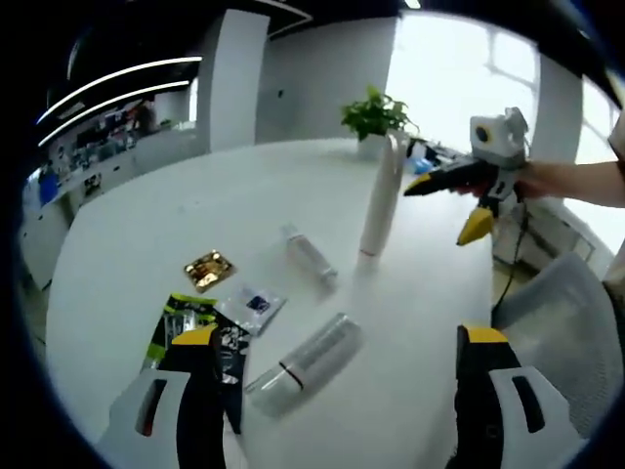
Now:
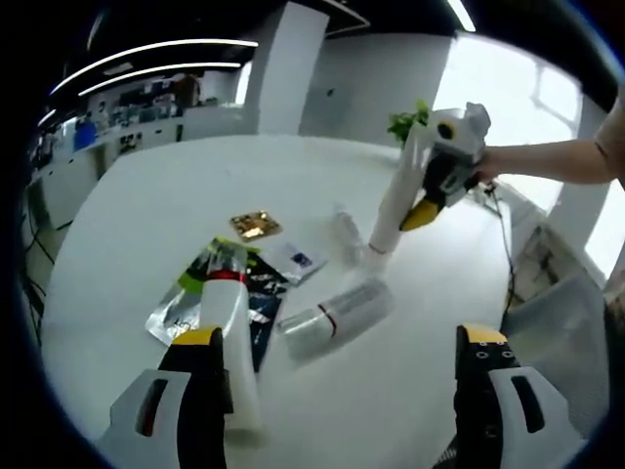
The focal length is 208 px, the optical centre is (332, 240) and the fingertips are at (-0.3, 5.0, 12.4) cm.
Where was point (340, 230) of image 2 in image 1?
[298, 257]
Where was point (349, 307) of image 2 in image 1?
[312, 357]
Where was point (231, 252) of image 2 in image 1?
[188, 309]
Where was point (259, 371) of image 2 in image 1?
[240, 431]
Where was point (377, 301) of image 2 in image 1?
[343, 342]
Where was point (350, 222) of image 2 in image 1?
[307, 245]
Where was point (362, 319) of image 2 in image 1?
[331, 365]
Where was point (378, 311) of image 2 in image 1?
[347, 349]
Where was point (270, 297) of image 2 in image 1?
[233, 355]
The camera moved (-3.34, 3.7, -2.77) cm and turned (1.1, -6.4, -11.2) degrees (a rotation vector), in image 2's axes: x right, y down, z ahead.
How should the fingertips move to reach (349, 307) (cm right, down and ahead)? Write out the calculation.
In image 1: (312, 357)
Lens distortion: too large to triangulate
Depth by eye ≈ 17.7 cm
Right of the camera ≈ 1.5 cm
Down from the camera ≈ 5.9 cm
Offset = (right, down, depth) − fingertips = (1.5, 5.9, 17.7) − (-0.3, 5.0, 12.4) = (1.8, 0.9, 5.3) cm
Between the fingers? no
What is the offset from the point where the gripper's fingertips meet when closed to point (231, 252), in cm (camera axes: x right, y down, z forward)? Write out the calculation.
In image 1: (188, 309)
Lens distortion: too large to triangulate
Depth by eye ≈ 19.3 cm
Right of the camera ≈ -10.1 cm
Down from the camera ≈ 1.2 cm
Offset = (right, down, depth) − fingertips = (-10.1, 1.2, 19.3) − (-0.3, 5.0, 12.4) = (-9.8, -3.8, 6.9) cm
Between the fingers? no
